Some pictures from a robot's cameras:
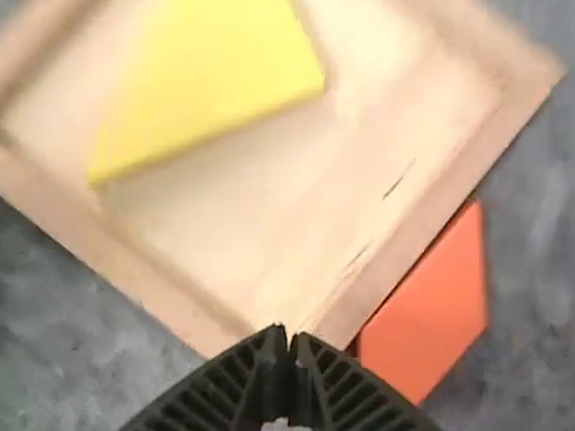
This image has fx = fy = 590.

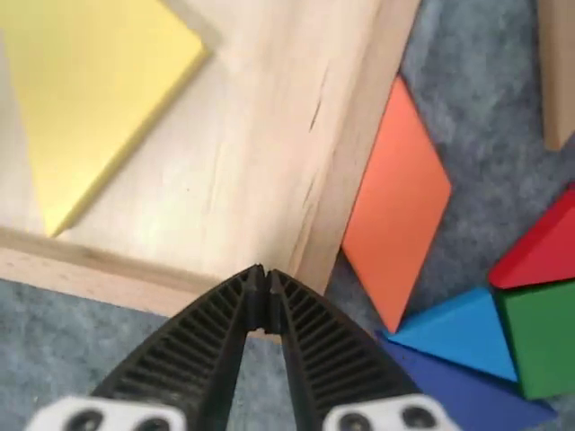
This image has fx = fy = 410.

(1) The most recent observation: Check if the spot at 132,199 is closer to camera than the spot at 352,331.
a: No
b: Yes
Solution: a
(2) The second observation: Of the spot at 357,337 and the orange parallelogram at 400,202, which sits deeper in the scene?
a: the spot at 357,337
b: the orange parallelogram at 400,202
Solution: b
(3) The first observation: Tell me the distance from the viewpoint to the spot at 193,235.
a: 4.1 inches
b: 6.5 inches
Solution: b
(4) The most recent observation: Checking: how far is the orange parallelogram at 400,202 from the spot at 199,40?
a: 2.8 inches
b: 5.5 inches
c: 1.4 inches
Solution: a
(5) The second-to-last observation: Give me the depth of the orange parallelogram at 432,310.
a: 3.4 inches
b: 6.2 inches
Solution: b
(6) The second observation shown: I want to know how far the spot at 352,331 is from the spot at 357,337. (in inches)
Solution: 0.1 inches
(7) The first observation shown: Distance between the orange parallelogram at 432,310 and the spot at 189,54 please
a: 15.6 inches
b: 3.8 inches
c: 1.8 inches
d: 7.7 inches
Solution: b
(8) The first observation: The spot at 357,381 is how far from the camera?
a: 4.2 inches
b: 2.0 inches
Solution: a
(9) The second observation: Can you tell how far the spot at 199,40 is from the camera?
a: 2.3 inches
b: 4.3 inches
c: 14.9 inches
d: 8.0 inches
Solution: b
